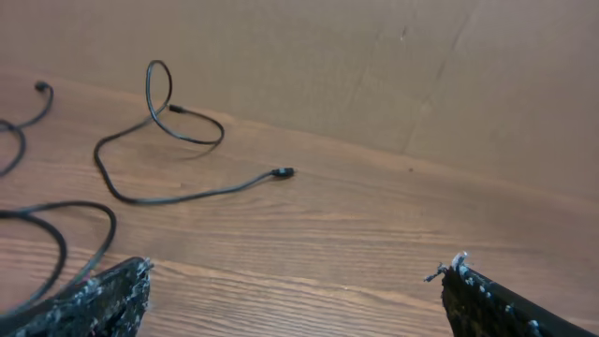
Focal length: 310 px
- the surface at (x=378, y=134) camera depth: 643 mm.
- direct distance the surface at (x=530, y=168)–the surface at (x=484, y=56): 312 mm.
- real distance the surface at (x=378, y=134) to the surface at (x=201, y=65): 376 mm.
